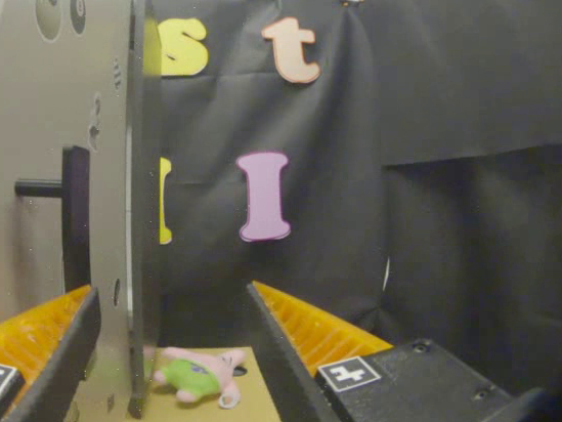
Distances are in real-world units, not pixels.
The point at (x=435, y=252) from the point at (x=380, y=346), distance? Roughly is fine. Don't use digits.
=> Eight hundred ninety-nine millimetres.
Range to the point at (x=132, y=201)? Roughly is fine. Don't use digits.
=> Four hundred twenty-eight millimetres.
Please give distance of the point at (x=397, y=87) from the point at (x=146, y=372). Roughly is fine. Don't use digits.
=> One thousand sixty-one millimetres.
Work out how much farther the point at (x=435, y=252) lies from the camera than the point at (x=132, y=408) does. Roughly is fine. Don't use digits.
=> Three hundred seventy-seven millimetres.
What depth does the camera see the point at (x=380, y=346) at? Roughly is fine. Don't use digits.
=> One hundred six millimetres.
